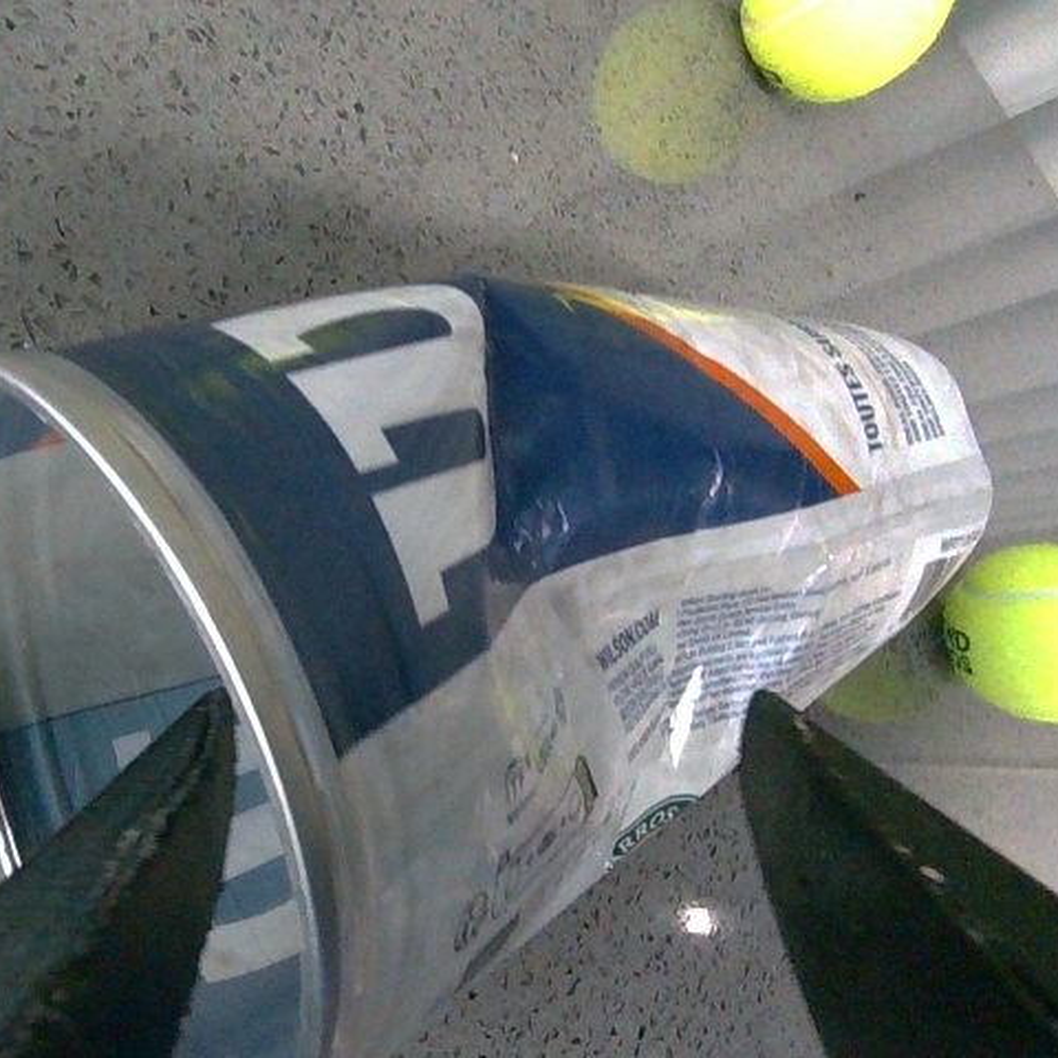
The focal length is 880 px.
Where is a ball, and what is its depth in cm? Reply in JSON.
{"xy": [1026, 618], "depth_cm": 34.1}
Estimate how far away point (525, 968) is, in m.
0.167
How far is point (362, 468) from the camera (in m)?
0.088
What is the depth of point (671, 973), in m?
0.199
